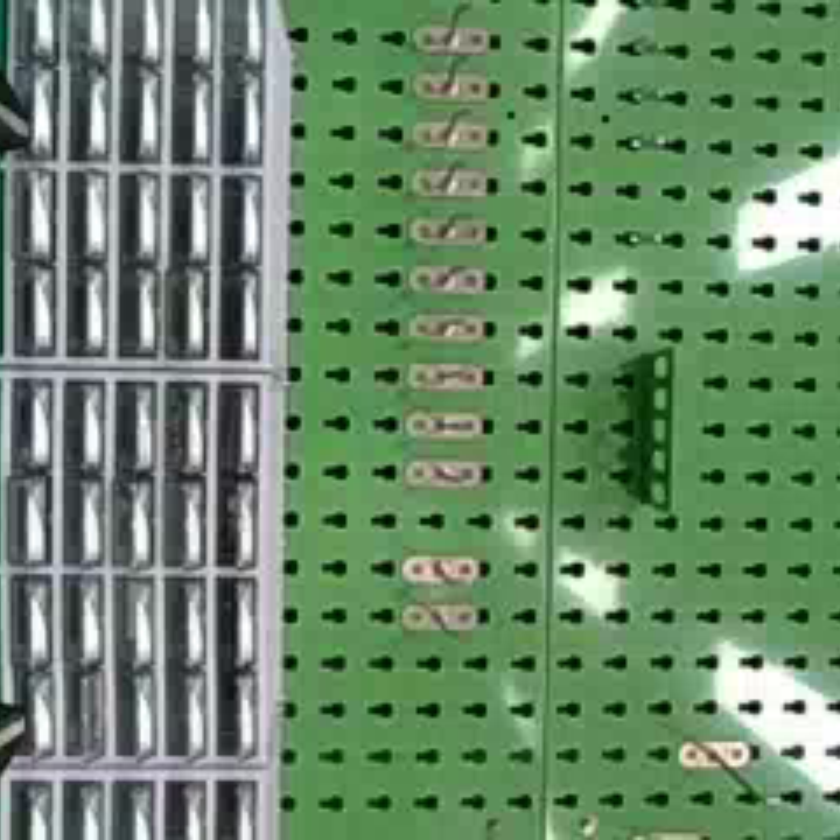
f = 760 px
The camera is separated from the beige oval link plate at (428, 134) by 30.8 inches.
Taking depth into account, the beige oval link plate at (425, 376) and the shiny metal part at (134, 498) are 12.5 inches apart.
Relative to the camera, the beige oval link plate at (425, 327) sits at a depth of 30.9 inches.
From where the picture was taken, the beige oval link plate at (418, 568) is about 30.9 inches away.
